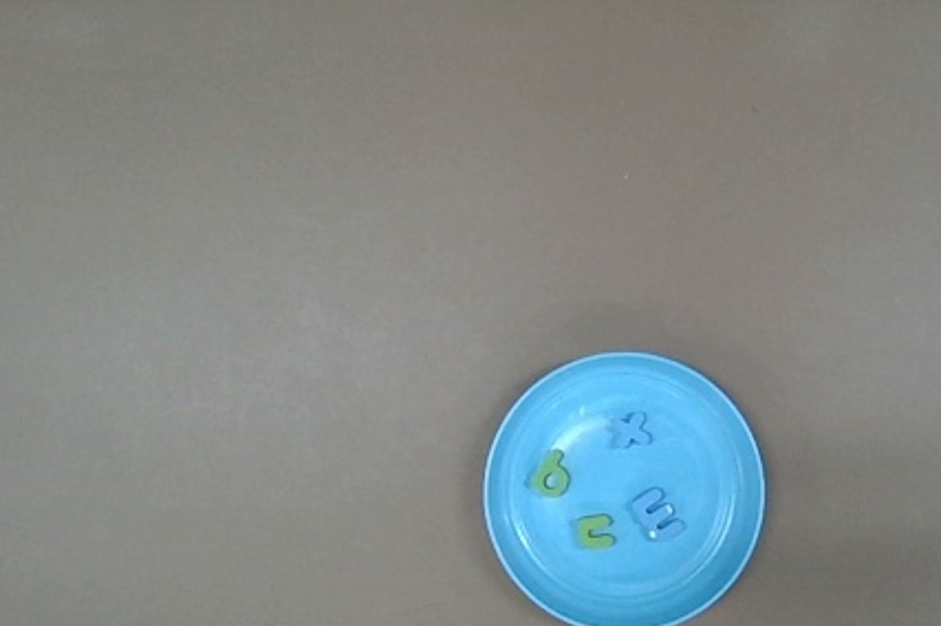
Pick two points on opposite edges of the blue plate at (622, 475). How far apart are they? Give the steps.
True span ≈ 19.9 cm
Opposite edges: (485, 493), (763, 493)
Span in pixels = 763 - 485 = 278 px
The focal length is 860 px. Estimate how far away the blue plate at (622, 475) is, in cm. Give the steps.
Distance from the camera = focal length × true span / span in pixels = 860 × 19.9 / 278 = 61.6 cm
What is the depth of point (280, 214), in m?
0.637
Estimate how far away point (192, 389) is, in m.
0.629
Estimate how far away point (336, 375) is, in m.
0.632
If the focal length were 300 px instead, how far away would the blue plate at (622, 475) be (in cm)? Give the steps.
Distance from the camera = focal length × true span / span in pixels = 300 × 19.9 / 278 = 21.5 cm
